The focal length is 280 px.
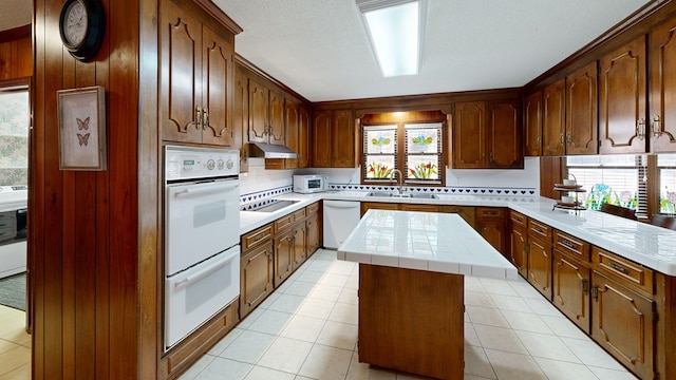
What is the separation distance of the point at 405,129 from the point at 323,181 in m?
1.62

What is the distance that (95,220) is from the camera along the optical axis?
4.94 feet

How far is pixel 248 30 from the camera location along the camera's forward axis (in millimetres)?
2154

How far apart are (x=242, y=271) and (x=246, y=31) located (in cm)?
195

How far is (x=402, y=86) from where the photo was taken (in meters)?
3.66

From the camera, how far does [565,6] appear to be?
6.04ft

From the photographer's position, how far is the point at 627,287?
67.8 inches

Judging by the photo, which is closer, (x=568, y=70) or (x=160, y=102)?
(x=160, y=102)

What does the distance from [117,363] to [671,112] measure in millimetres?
3611

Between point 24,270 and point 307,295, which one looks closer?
point 307,295

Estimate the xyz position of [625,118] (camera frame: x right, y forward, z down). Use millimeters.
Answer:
(2237, 2148, -554)

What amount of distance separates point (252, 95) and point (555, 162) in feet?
12.7

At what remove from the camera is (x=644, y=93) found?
6.48ft

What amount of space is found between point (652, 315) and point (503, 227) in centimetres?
206

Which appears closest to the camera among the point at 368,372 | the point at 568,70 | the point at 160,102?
the point at 160,102

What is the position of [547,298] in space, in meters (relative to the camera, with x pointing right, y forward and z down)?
(2.08, 2.74, 1.07)

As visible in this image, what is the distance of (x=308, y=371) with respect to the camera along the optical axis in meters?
1.83

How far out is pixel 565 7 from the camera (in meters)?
1.85

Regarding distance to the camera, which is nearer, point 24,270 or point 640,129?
point 640,129

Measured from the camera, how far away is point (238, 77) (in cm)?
271

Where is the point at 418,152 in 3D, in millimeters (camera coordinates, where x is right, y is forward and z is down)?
(1327, 4539, -616)

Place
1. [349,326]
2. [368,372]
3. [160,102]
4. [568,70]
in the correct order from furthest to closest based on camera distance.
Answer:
[568,70] → [349,326] → [368,372] → [160,102]

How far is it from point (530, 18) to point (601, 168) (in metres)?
2.10
